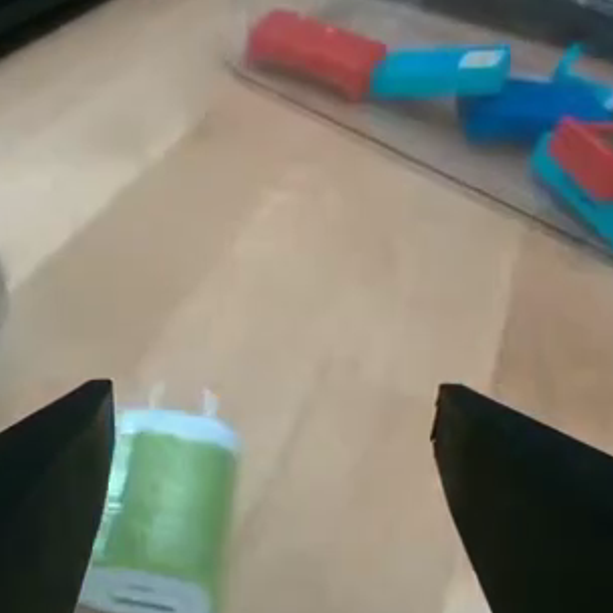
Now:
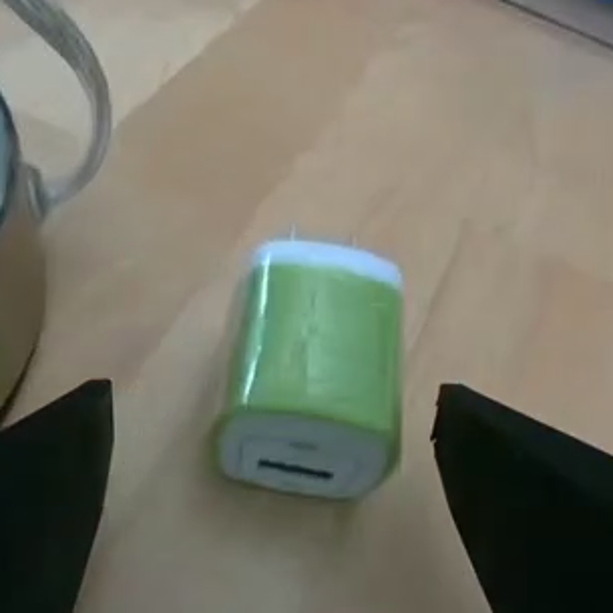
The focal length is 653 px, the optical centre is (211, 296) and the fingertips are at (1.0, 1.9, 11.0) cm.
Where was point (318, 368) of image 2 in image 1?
[156, 526]
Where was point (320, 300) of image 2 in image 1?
[162, 465]
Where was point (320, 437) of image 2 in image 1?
[155, 583]
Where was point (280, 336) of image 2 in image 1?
[128, 498]
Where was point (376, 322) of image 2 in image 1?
[208, 482]
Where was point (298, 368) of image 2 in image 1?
[140, 526]
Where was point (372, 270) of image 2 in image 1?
[210, 435]
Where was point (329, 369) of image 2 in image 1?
[165, 526]
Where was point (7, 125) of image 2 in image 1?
out of view
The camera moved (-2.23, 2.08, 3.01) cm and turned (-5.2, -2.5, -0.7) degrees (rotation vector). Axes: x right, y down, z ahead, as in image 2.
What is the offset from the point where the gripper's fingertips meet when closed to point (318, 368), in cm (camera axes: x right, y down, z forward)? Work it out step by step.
Same point in image 1: (156, 526)
Lens distortion: small
Corrected for the turn = (156, 526) rotated by (5.2, 2.5, 0.7) degrees = (183, 460)
Disparity in x = 183 - 318 = -135 px
Pixels from centre = 183 - 211 = -28 px
Depth = (focal length × move right - pixels from centre × move ahead) / disparity = (653 × (-2.23) - (-28) × 3.01) / (-135) = (-1456.19 - (-84.28)) / (-135) = -1371.91 / (-135) = 10.2 cm
Right of the camera = (x - centre x) × depth / focal length = (318 - 211) × 10.2 / 653 = 1.7 cm
Down from the camera = (y - centre y) × depth / focal length = (368 - 296) × 10.2 / 653 = 1.1 cm
From the fingertips = (right, down, depth) - fingertips = (1.7, 1.1, 10.2) - (1.0, 1.9, 11.0) = (0.7, -0.8, -0.8) cm
Between the fingers? yes
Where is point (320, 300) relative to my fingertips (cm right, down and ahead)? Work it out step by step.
Same point in image 1: (162, 465)
Lens distortion: small
Corrected for the turn = (162, 465) rotated by (5.2, 2.5, 0.7) degrees = (190, 402)
Disparity in x = 190 - 320 = -130 px
Pixels from centre = 190 - 211 = -21 px
Depth = (focal length × move right - pixels from centre × move ahead) / disparity = (653 × (-2.23) - (-21) × 3.01) / (-130) = (-1456.19 - (-63.21)) / (-130) = -1392.98 / (-130) = 10.7 cm
Right of the camera = (x - centre x) × depth / focal length = (320 - 211) × 10.7 / 653 = 1.8 cm
Down from the camera = (y - centre y) × depth / focal length = (300 - 296) × 10.7 / 653 = 0.1 cm
From the fingertips = (right, down, depth) - fingertips = (1.8, 0.1, 10.7) - (1.0, 1.9, 11.0) = (0.8, -1.8, -0.3) cm
Between the fingers? maybe
